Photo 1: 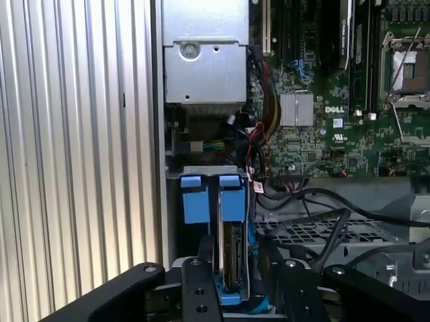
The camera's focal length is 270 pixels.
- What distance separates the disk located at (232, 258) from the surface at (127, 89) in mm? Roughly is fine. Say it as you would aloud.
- Two hundred fifty-nine millimetres
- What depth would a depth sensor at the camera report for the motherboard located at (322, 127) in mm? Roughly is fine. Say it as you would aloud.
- Three hundred fifty-four millimetres
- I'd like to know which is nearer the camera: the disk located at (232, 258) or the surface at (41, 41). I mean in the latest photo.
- The disk located at (232, 258)
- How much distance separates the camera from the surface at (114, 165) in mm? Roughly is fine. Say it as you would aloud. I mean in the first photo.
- Three hundred sixty-six millimetres
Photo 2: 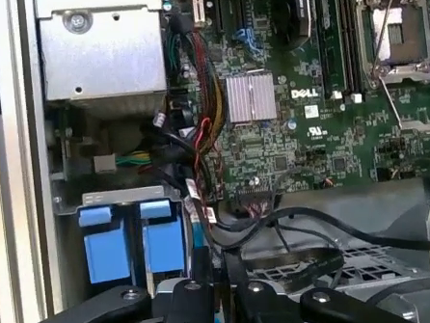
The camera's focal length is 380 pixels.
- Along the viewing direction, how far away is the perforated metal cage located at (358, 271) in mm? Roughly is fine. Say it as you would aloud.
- Three hundred twenty-two millimetres
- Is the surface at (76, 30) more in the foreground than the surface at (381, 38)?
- Yes
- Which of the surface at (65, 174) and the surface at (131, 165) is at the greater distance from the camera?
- The surface at (131, 165)
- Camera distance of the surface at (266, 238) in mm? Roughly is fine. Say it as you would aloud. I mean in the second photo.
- Three hundred seventy-seven millimetres
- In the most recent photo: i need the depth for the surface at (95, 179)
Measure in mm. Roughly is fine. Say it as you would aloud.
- Two hundred forty-five millimetres
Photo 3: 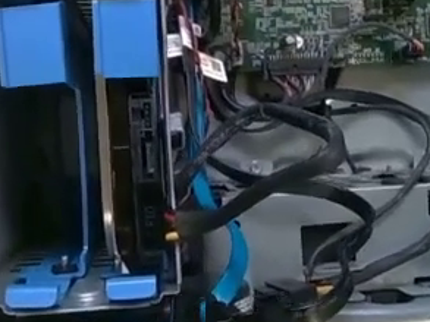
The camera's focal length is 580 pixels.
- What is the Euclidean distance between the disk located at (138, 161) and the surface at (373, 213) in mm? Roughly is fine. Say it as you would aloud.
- One hundred twelve millimetres
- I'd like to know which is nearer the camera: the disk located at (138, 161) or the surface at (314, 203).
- The disk located at (138, 161)
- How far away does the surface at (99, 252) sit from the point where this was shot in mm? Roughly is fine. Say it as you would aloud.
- Two hundred thirty-four millimetres
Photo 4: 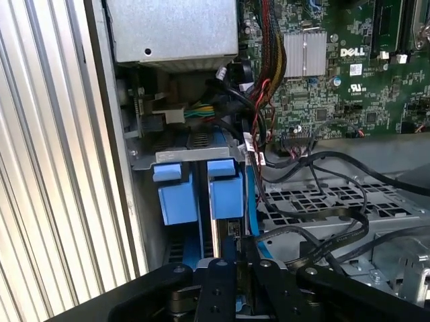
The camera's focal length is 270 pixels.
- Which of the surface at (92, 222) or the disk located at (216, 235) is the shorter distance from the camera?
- The disk located at (216, 235)
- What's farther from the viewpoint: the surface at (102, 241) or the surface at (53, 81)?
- The surface at (102, 241)
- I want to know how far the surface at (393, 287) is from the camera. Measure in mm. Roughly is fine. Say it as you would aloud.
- Two hundred twenty-five millimetres
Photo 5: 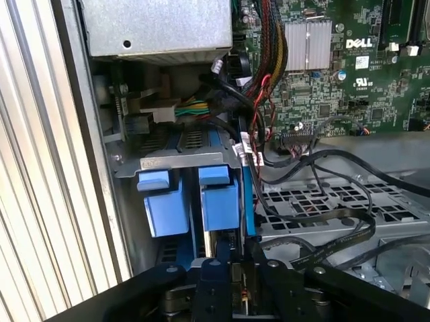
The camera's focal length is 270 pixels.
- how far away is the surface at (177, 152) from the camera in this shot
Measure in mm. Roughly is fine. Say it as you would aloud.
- One hundred fifty-two millimetres
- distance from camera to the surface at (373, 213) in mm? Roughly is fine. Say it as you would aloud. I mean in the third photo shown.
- Two hundred fifty-four millimetres
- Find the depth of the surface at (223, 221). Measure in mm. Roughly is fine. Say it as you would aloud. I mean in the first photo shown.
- Two hundred thirty millimetres
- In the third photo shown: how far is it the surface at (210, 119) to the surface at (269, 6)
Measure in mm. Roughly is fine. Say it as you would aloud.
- Seventy-three millimetres
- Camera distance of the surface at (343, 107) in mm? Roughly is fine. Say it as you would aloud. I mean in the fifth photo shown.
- Two hundred seventy-eight millimetres
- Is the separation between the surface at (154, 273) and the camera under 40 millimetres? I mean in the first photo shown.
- No
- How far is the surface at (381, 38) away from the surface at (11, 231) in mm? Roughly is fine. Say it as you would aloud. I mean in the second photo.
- Three hundred eighty-three millimetres
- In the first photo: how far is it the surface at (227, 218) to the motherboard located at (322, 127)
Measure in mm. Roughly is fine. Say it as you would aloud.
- Two hundred nine millimetres
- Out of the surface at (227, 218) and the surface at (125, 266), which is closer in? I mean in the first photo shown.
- The surface at (227, 218)
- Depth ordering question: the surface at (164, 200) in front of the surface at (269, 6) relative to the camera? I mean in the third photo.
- Yes
